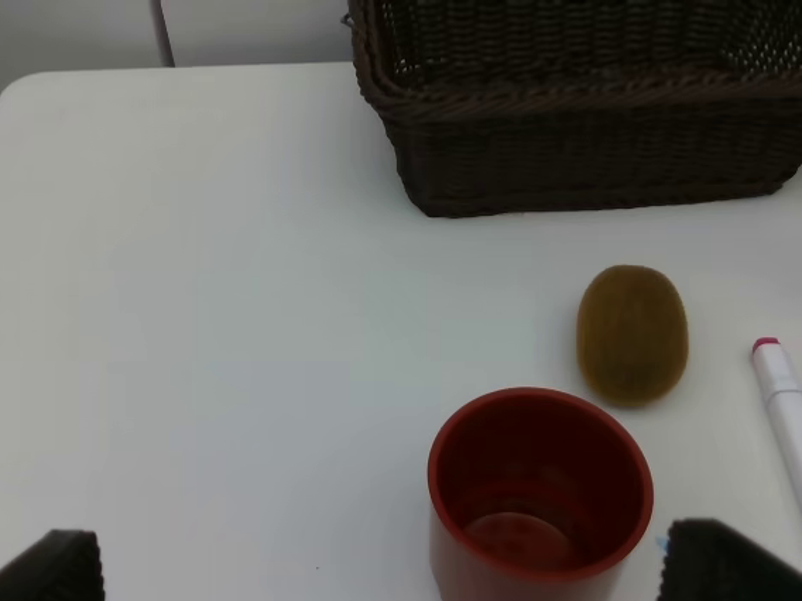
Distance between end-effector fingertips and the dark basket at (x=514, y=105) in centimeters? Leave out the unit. 37.3
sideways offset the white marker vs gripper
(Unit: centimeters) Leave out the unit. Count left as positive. -21.2
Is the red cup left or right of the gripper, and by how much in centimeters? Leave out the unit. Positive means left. -8.0
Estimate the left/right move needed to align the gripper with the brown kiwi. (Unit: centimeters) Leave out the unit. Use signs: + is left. -14.0
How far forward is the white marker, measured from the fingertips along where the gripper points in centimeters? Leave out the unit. 29.3
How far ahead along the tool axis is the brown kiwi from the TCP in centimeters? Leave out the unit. 30.4
